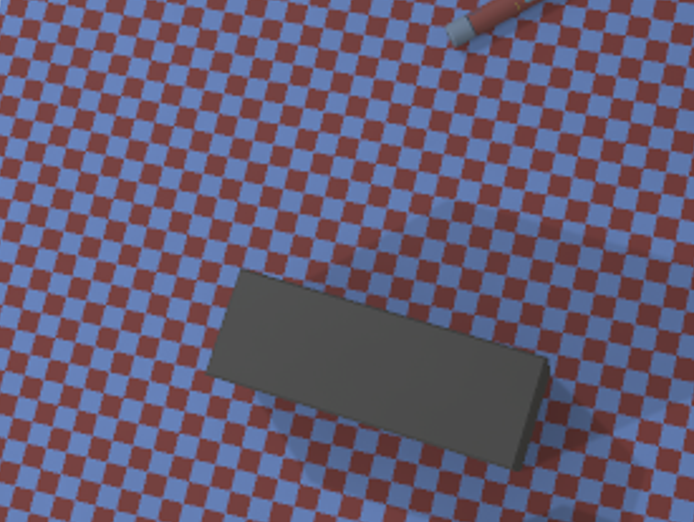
Where along the depth axis is the block at <382, 369>, counting from the camera? 36 centimetres
The spot at <188, 397> is how far from the camera? 44 centimetres
Find the distance between the spot at <16, 457> and the block at <382, 369>. 19 centimetres
What distance separates the spot at <16, 457> from the camera? 45 centimetres
Now find how far the spot at <188, 397> is from the spot at <150, 475>. 4 centimetres
I'd like the distance from the camera to the spot at <102, 356>. 45 centimetres
Report the depth value at the spot at <13, 99>. 49 centimetres
